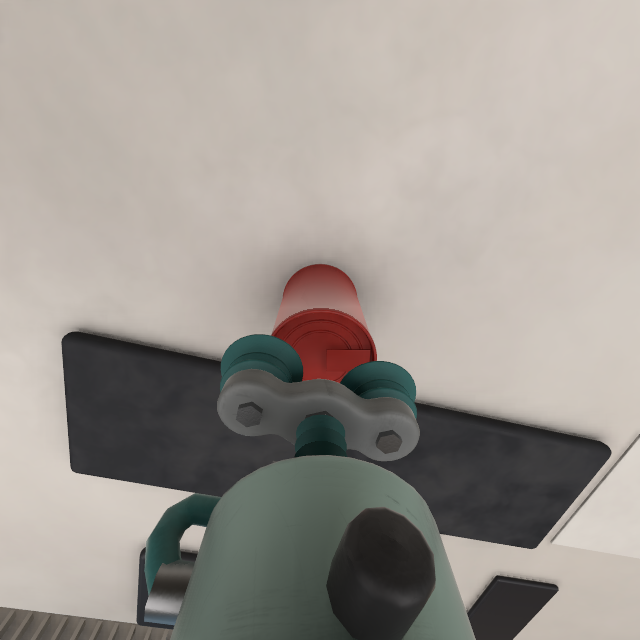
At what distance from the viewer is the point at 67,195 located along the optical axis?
0.769 feet

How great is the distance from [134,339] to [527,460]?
38.7cm

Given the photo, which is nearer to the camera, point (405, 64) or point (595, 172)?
point (405, 64)

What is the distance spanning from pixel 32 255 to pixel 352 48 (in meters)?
0.277

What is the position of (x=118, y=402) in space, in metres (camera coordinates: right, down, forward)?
(-0.179, 0.073, 0.286)

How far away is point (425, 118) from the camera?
216 millimetres

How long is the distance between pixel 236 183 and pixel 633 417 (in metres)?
0.427

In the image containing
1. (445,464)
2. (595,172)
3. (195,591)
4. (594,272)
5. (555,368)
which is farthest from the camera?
(445,464)

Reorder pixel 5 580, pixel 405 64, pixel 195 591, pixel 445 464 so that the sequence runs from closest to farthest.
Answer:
pixel 195 591, pixel 405 64, pixel 445 464, pixel 5 580

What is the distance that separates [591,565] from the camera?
41.3 centimetres

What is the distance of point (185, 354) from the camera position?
28.1 centimetres

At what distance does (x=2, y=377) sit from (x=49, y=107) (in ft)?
0.785

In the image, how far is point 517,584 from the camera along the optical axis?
16.34 inches

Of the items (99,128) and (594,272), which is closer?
(99,128)

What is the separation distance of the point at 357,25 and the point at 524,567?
0.594 meters

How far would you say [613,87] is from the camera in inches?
8.26

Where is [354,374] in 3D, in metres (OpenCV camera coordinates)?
(0.014, 0.022, 0.128)

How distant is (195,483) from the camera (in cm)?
32.6

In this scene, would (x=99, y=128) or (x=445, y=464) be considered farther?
(x=445, y=464)

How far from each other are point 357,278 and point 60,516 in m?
0.435

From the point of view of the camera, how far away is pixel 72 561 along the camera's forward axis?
40.4 centimetres

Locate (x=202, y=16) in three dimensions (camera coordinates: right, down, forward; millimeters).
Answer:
(-71, -184, 195)

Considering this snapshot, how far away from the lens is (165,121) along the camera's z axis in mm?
216
